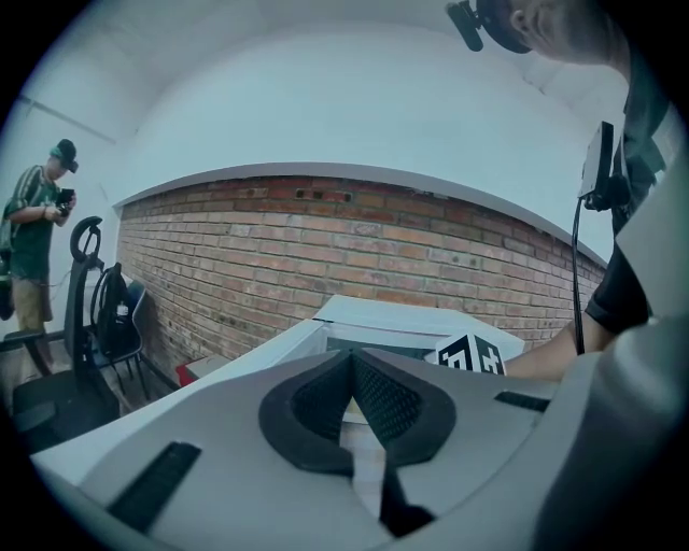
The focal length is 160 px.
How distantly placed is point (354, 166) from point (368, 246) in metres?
0.285

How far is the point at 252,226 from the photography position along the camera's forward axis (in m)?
0.640

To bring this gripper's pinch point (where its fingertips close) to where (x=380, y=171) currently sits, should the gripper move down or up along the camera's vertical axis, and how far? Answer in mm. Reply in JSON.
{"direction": "up", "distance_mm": 385}

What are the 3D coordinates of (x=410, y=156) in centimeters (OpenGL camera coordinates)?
(20.9, 37.9, -44.2)

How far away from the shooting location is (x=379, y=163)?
45.0 centimetres

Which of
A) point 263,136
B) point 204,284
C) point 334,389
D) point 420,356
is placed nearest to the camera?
point 334,389

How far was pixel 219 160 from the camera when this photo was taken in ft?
1.643

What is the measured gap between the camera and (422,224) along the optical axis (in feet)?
1.902

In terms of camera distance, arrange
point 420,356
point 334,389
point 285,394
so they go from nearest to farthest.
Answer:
point 285,394 < point 334,389 < point 420,356

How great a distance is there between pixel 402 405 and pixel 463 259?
680 mm

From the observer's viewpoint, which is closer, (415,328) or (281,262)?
(415,328)

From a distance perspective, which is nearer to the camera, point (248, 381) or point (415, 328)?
point (248, 381)

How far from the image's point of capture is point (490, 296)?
1.821ft

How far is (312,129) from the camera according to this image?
467 millimetres

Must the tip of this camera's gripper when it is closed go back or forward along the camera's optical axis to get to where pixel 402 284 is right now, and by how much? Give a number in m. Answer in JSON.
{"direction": "forward", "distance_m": 0.479}

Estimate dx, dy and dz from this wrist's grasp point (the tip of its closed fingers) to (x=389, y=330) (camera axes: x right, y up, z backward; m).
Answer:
(0.069, -0.051, -0.168)

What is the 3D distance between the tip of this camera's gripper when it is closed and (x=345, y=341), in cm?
19.2

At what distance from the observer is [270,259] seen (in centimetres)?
63.2

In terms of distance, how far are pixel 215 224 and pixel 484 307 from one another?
129.1cm

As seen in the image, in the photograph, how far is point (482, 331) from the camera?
292 mm

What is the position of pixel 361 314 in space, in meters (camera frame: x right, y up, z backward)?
(0.034, -0.094, -0.356)

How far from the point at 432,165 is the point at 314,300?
25.03 inches

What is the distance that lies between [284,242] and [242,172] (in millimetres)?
357

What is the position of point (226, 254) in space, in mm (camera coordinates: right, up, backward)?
(-554, 86, -653)

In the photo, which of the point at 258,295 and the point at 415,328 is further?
the point at 258,295

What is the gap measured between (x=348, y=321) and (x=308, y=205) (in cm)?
50.8

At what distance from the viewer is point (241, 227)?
645mm
